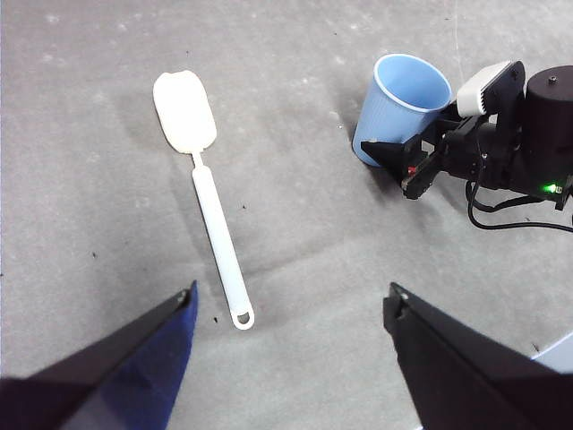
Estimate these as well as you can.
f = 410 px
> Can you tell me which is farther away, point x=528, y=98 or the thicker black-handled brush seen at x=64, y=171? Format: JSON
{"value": null}
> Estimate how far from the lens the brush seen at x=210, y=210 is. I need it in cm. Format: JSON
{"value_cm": 39}
